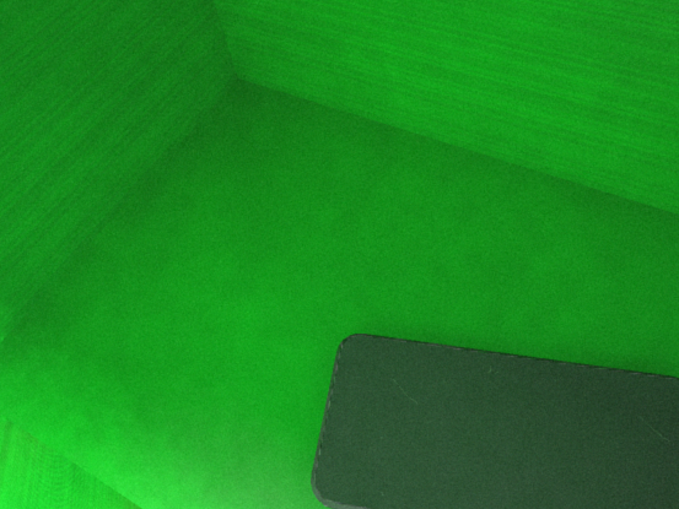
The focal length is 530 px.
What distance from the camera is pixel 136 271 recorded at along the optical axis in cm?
26.9

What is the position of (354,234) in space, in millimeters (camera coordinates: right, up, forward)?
(8, 10, 268)

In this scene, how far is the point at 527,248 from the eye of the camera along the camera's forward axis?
254 mm

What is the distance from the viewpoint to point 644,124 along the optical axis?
0.745ft

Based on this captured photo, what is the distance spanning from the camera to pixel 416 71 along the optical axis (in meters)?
0.266

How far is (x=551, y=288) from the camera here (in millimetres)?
241

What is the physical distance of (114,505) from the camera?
1.227 feet

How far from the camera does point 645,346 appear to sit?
0.732 ft

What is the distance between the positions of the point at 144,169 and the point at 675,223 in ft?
0.911

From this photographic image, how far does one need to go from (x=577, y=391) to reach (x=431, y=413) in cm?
5.8

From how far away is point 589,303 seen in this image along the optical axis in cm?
23.6

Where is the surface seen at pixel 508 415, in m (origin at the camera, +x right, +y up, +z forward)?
(0.066, -0.063, 0.206)

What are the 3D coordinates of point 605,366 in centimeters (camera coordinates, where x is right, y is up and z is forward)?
(11.2, -4.7, 22.0)

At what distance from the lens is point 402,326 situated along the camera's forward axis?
23.9cm
